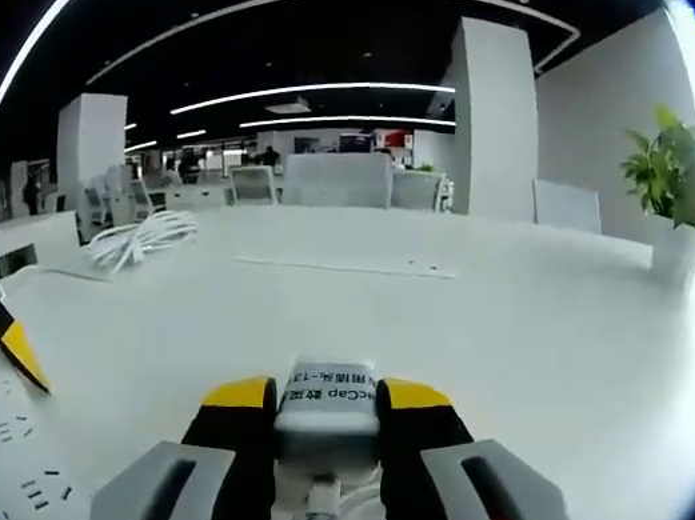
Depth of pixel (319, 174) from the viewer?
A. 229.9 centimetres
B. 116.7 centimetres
B

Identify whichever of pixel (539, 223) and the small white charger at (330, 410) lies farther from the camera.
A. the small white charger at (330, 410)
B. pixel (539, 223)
B

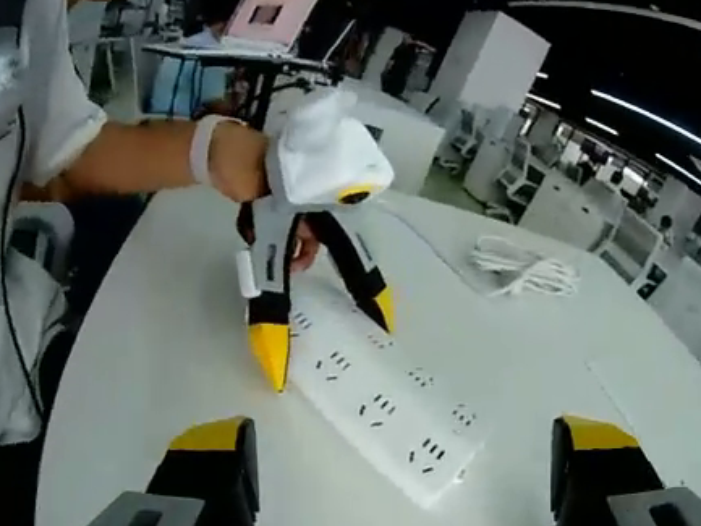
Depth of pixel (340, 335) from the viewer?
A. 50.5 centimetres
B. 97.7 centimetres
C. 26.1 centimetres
C

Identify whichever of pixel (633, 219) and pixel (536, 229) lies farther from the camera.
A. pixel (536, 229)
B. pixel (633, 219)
A

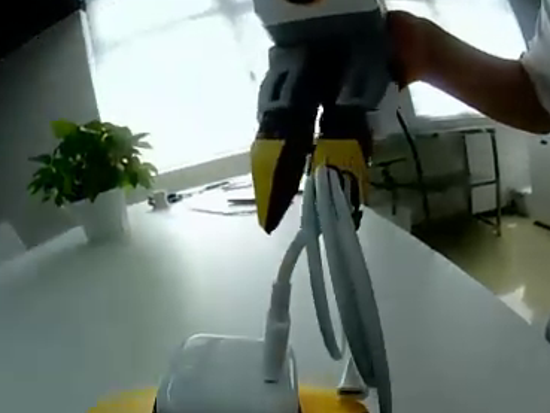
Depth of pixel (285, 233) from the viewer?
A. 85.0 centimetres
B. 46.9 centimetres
B

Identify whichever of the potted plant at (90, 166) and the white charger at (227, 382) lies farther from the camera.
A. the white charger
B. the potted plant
B

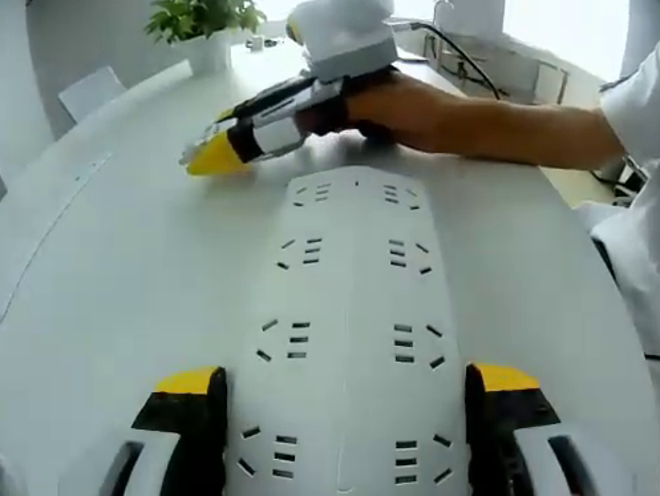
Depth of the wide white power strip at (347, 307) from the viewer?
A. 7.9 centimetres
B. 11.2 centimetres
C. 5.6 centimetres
B

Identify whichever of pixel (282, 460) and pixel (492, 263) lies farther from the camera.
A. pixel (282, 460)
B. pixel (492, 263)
B

